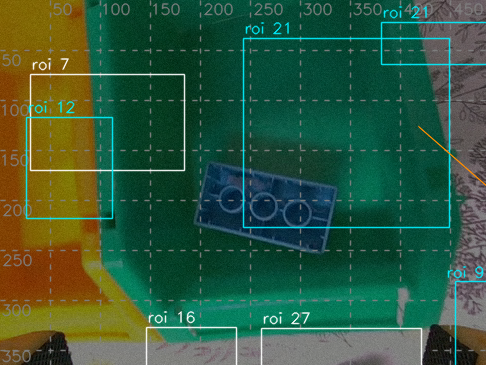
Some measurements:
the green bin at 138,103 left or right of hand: left
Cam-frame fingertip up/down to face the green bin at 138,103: up
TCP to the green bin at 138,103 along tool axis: 4.0 inches
